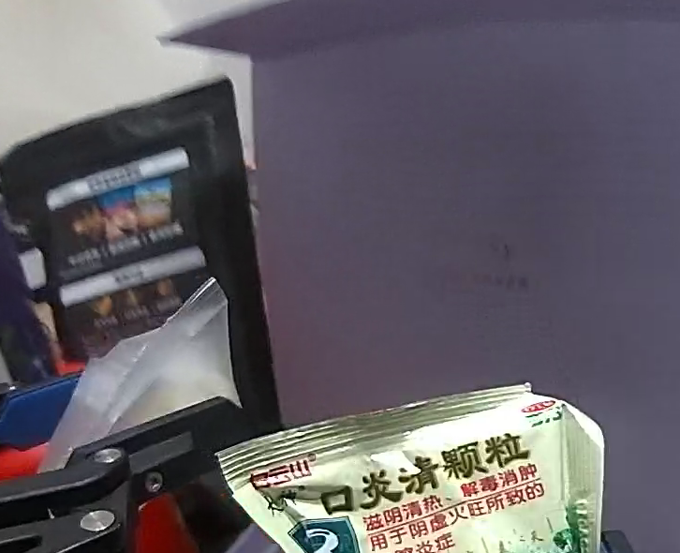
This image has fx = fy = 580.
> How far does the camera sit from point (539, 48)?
18.3 cm
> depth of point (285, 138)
25.4 cm
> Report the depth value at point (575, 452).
10.1 cm
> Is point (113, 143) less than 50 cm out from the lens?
yes
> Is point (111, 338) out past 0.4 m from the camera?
no
